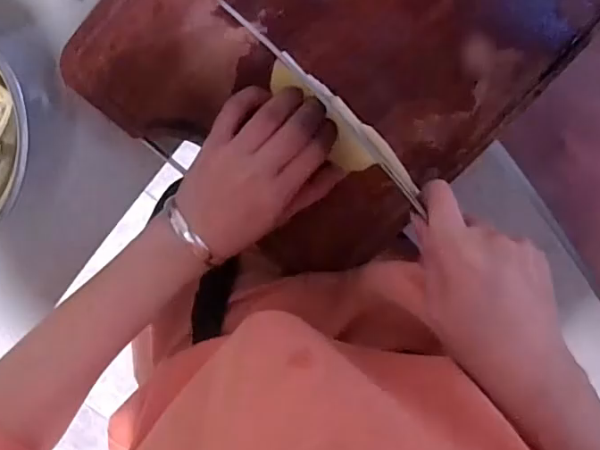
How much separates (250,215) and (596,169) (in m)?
0.491

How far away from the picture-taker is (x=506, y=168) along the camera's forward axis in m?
0.447

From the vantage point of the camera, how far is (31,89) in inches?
15.01

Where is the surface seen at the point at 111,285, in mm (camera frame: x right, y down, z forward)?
(-123, 38, 344)

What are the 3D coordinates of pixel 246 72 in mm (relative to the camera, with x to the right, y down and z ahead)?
(-33, -104, 364)

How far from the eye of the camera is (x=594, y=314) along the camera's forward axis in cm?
47.5

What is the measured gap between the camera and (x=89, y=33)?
0.349 meters

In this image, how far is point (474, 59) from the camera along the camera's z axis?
1.230ft

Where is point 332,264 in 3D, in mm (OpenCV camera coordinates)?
(24, 28, 406)

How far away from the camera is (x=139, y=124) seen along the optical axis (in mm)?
370

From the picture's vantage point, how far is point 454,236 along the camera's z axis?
0.272m

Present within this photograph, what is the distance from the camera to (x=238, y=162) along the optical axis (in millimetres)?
326

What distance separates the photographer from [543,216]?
0.454 metres
